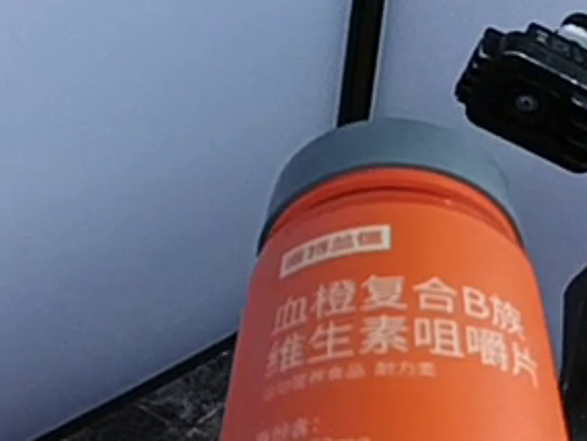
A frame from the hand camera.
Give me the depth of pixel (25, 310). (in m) Approx. 0.575 m
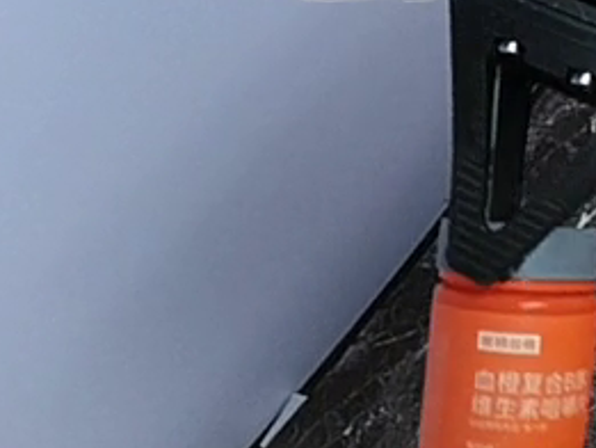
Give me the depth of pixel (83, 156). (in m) Approx. 0.581 m
